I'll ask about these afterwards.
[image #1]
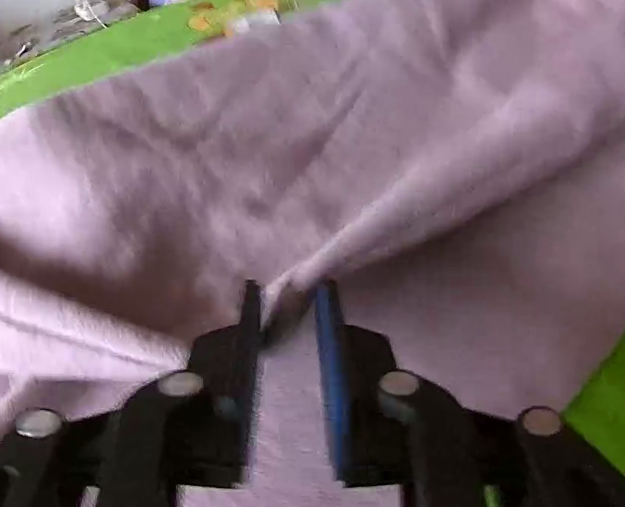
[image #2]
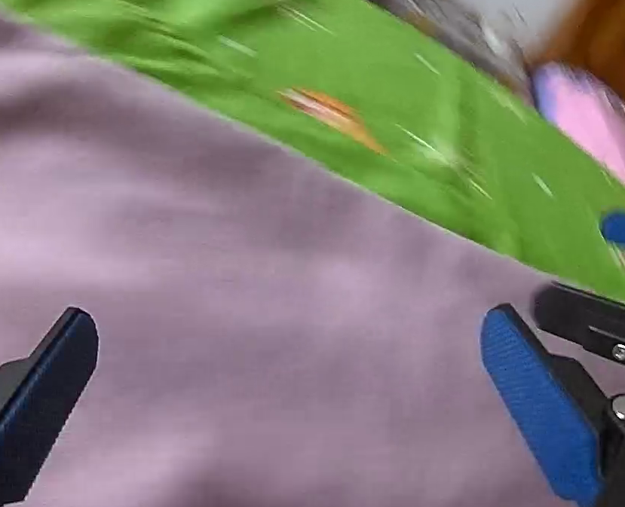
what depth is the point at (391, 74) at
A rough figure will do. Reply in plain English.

Looking through the camera, the point at (391, 74) is about 35 cm away.

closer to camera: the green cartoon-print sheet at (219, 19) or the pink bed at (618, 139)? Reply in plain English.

Between the green cartoon-print sheet at (219, 19) and the pink bed at (618, 139), the lens is nearest to the green cartoon-print sheet.

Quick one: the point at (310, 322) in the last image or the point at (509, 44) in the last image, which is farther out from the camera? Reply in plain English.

In terms of distance to the camera, between the point at (509, 44) in the last image and the point at (310, 322) in the last image the larger belongs to the point at (509, 44) in the last image.

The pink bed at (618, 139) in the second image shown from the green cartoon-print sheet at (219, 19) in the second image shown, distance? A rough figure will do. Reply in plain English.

The distance of the pink bed at (618, 139) in the second image shown from the green cartoon-print sheet at (219, 19) in the second image shown is about 106 cm.

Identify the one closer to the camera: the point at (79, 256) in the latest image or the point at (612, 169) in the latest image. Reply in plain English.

Comparing how far the point at (79, 256) in the latest image and the point at (612, 169) in the latest image are from the camera, the nearer is the point at (79, 256) in the latest image.

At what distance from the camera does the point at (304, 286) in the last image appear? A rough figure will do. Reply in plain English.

The scene depth at the point at (304, 286) in the last image is 19 cm.

